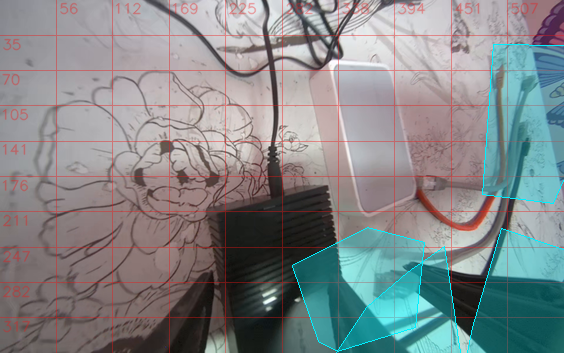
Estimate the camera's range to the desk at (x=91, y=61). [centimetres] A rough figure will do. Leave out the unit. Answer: 10
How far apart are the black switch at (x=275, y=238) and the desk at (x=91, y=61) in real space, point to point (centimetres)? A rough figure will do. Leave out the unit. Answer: 12
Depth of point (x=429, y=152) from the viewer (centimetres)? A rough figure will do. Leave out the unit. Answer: 22
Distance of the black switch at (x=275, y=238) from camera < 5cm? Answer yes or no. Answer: No.
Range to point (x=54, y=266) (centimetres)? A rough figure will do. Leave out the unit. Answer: 8
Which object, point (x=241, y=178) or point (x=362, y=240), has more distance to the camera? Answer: point (x=362, y=240)
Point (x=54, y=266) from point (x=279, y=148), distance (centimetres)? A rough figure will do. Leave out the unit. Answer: 12
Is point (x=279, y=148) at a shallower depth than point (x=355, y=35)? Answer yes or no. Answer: Yes.
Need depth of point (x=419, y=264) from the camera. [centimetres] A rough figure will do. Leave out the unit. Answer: 15
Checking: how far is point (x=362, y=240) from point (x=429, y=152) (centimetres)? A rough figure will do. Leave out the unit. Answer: 14
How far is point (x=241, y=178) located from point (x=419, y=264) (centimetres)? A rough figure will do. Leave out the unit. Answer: 15
